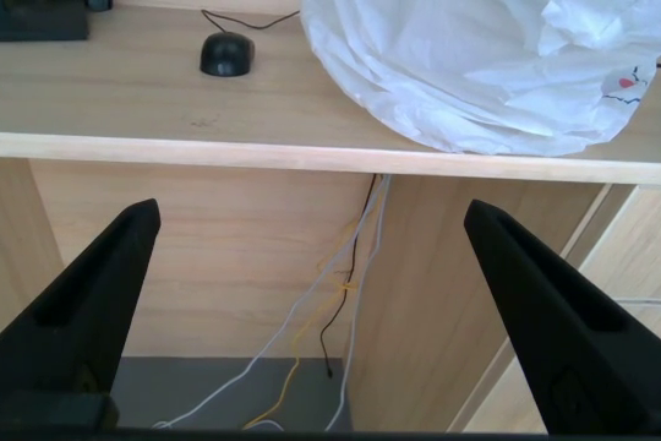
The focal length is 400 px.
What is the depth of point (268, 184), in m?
0.787
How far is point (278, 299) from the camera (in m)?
0.990
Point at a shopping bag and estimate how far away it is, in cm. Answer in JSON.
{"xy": [496, 61], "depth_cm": 23.3}
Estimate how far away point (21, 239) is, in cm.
74.0
